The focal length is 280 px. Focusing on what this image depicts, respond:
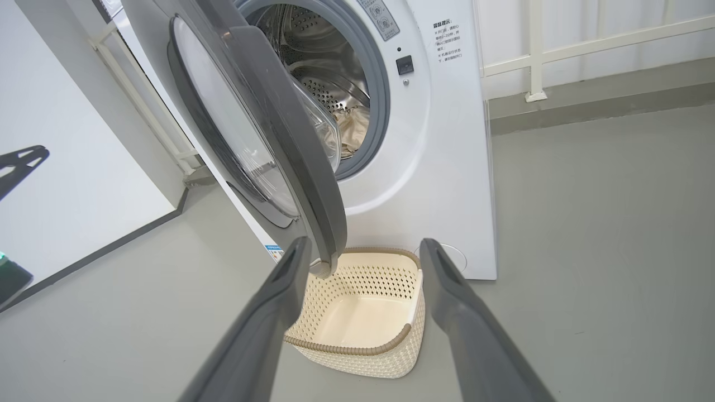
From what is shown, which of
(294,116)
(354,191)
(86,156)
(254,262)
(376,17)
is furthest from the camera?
(86,156)

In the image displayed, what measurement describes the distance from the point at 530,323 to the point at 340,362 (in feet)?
1.054

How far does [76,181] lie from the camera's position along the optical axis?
4.339 ft

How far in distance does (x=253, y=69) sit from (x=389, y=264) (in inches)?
17.85

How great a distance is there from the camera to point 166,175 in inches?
65.15

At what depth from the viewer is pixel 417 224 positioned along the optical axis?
50.5cm

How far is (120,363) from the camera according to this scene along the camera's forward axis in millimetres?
722

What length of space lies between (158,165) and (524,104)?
6.234 feet

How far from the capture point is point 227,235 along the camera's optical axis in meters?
1.156

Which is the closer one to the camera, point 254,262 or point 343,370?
point 343,370

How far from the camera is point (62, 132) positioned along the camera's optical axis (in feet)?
4.056

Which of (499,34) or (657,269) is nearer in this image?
(657,269)

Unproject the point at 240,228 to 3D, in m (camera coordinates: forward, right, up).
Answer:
(1.167, -0.493, -0.117)

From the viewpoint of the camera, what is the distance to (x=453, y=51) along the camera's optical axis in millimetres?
324

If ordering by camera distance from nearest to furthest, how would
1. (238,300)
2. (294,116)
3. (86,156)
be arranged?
(294,116) → (238,300) → (86,156)

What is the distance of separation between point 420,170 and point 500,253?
12.13 inches

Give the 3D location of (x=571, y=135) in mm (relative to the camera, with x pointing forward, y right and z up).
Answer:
(888, 713, 215)

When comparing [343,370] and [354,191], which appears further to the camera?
[354,191]

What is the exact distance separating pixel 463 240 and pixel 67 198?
184.9 cm

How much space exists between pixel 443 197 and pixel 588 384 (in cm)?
32.5

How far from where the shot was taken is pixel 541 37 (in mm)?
855

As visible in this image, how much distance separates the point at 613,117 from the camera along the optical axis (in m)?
0.897

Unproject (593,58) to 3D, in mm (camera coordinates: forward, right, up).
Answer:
(932, 840, 505)
